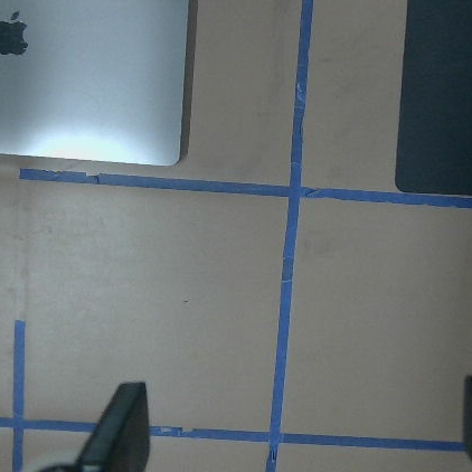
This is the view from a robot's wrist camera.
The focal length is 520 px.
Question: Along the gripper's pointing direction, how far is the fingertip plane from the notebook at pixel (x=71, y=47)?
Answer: 31.2 centimetres

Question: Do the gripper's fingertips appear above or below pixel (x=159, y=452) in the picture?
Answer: above

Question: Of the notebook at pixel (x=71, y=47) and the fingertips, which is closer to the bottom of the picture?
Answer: the fingertips

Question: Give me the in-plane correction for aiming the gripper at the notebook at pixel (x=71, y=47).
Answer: left 18.1 centimetres; up 16.0 centimetres

